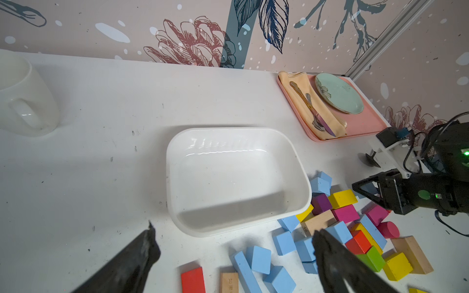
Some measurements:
Which direction, left or right, aligns the end effector with the blue blocks? Answer: right
From the end effector's own viewpoint, up or down to point at the blue blocks? Answer: down
Suppose you drive the end effector forward by 0.07 m. Would you still come up short of the blue blocks? True or false? Answer: true
